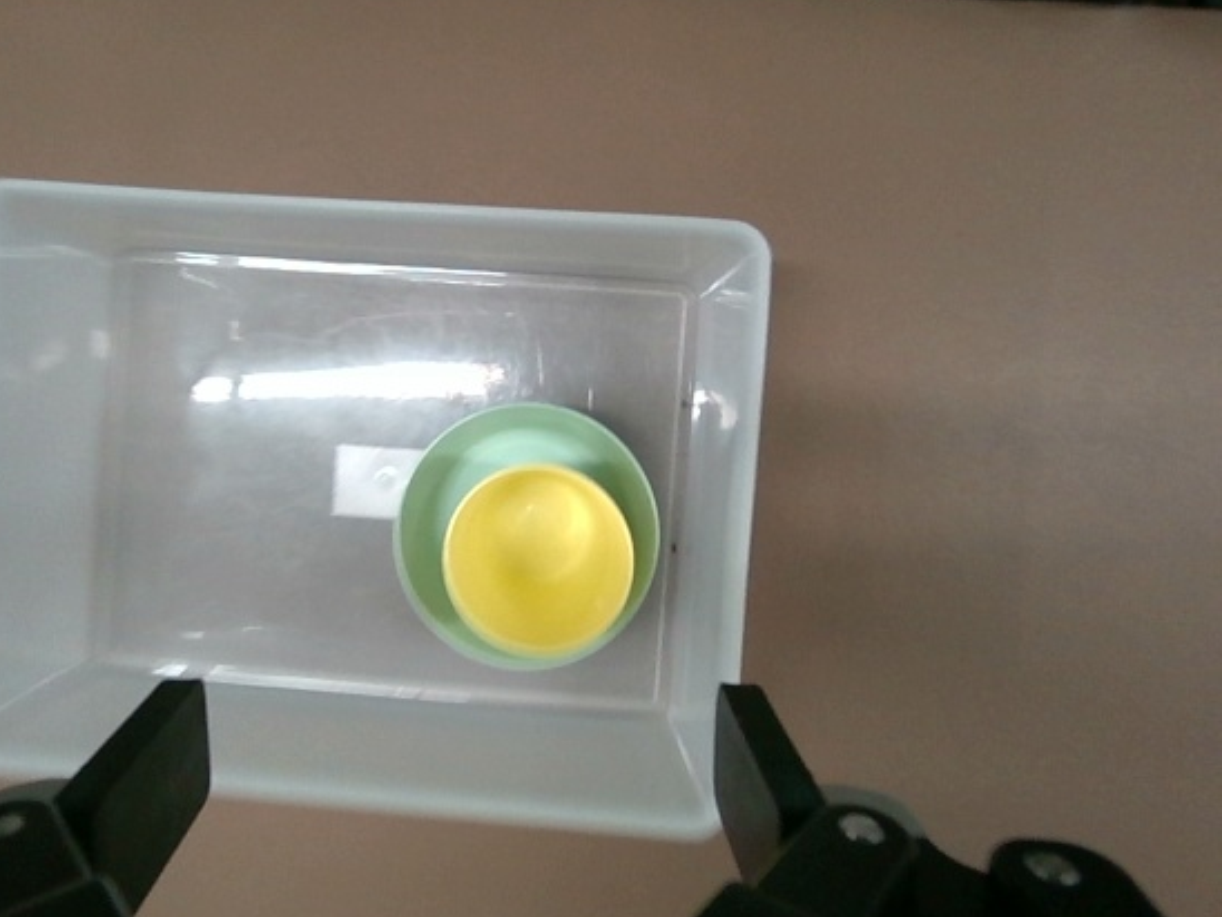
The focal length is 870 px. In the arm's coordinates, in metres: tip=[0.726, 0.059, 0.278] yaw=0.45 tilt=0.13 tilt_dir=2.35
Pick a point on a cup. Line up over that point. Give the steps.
Cup: pixel (538, 556)
Where the gripper would land: (513, 572)
Offset right in the picture ≈ 0.011 m
Offset up in the picture ≈ 0.006 m
Picture right, in the arm's axes = (cos(yaw), sin(yaw)) = (cos(0.45), sin(0.45)) = (0.900, 0.435)
Picture up, in the arm's axes = (-sin(yaw), cos(yaw)) = (-0.435, 0.900)
Move = offset right × picture right + offset up × picture up = 0.011 × (0.900, 0.435) + 0.006 × (-0.435, 0.900) = (0.007, 0.010) m
Goal = tip + move = (0.726, 0.059) + (0.007, 0.010) = (0.733, 0.069) m
Length of the move = √(0.007² + 0.010²) = 0.012 m
Lined up already (within 0.02 m)? 0.012 < 0.02, so yes
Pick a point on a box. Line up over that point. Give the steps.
Box: pixel (130, 467)
Where the gripper would land: (513, 572)
Offset right in the picture ≈ -0.198 m
Offset up in the picture ≈ 0.046 m
Picture right, in the arm's axes = (cos(yaw), sin(yaw)) = (cos(0.45), sin(0.45)) = (0.900, 0.435)
Picture up, in the arm's axes = (-sin(yaw), cos(yaw)) = (-0.435, 0.900)
Move = offset right × picture right + offset up × picture up = -0.198 × (0.900, 0.435) + 0.046 × (-0.435, 0.900) = (-0.198, -0.045) m
Goal = tip + move = (0.726, 0.059) + (-0.198, -0.045) = (0.528, 0.014) m
Length of the move = √((-0.198)² + (-0.045)²) = 0.203 m
Lined up already (within 0.02 m)? 0.203 ≥ 0.02, so no
